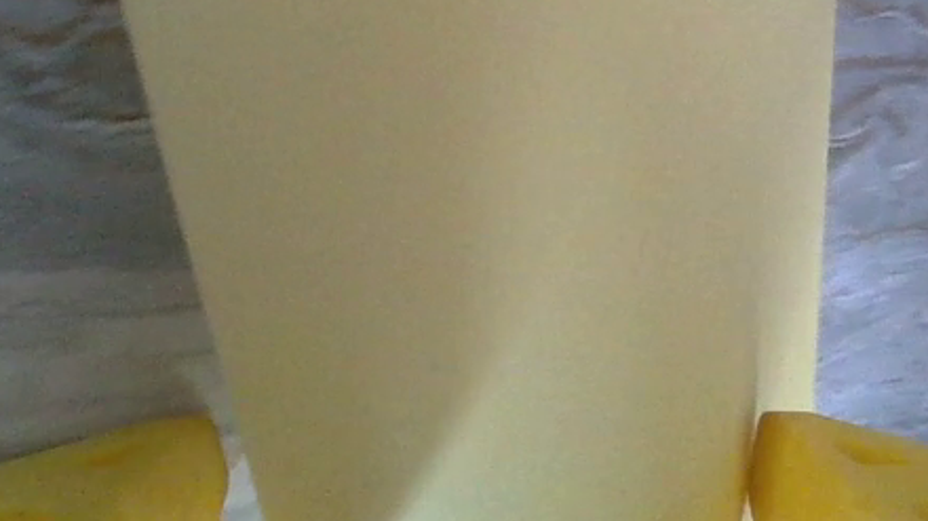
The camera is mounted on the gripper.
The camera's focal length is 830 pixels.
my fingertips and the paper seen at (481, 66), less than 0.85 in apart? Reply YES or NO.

NO

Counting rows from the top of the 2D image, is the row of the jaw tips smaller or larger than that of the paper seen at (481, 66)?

larger

